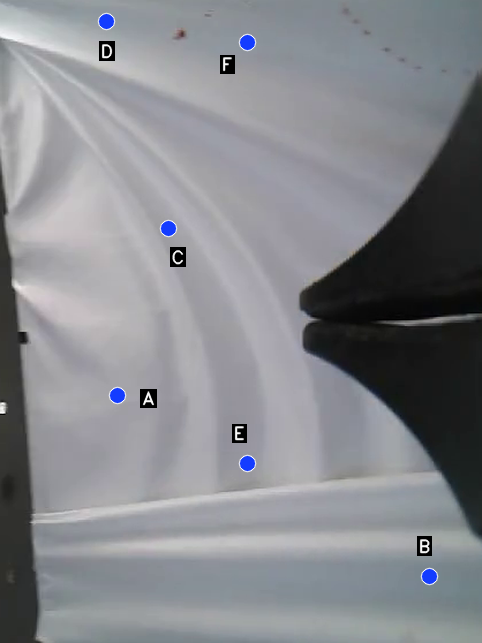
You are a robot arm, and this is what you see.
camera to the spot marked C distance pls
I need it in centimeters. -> 87.9
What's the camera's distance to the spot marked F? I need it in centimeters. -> 87.9
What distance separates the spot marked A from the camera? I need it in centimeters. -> 86.0
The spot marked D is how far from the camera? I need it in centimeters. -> 83.1
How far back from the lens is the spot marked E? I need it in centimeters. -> 86.3
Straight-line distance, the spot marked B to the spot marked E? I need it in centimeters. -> 29.5
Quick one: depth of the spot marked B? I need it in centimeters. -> 81.7
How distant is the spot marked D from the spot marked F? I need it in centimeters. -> 21.2
